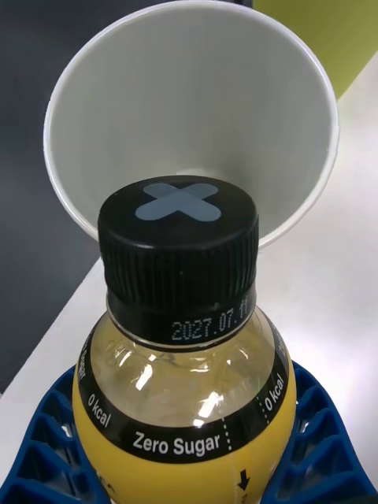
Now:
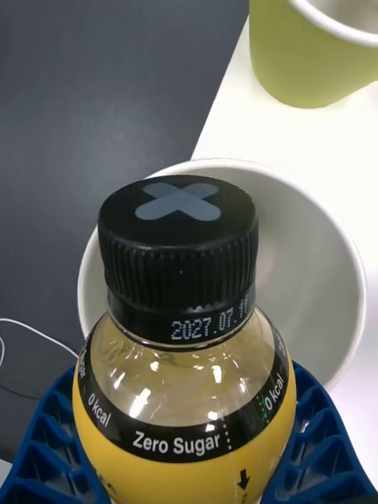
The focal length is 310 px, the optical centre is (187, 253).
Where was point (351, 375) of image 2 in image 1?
[332, 379]
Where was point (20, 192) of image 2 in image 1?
[25, 143]
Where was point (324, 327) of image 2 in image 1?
[298, 192]
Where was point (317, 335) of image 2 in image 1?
[291, 205]
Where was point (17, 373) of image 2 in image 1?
out of view
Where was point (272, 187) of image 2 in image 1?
[256, 43]
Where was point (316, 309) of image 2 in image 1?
[291, 194]
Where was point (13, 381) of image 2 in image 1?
out of view
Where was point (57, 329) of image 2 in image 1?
[10, 278]
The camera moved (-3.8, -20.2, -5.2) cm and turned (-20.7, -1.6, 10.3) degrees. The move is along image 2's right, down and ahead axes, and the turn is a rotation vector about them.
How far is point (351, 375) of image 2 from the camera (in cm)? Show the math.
Same point in image 1: (332, 379)
Lens distortion: small
With the camera's turn undone = (332, 379) rotated by (20.7, 1.6, -10.3) degrees = (343, 235)
Parallax in y = 235 - 375 = -140 px
Pixels from centre = 235 - 253 = -18 px
Depth = (focal length * move down - pixels from centre * move ahead) / parallax = (310 * (-20.2) - (-18) * (-5.2)) / (-140) = (-6262 - 93.6) / (-140) = -6355.6 / (-140) = 45.4 cm
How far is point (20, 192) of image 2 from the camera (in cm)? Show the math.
Same point in image 1: (25, 143)
Lens distortion: small
With the camera's turn undone = (25, 143) rotated by (20.7, 1.6, -10.3) degrees = (-27, 35)
Parallax in y = 35 - 192 = -157 px
Pixels from centre = 35 - 253 = -218 px
Depth = (focal length * move down - pixels from centre * move ahead) / parallax = (310 * (-20.2) - (-218) * (-5.2)) / (-157) = (-6262 - 1133.6) / (-157) = -7395.6 / (-157) = 47.1 cm
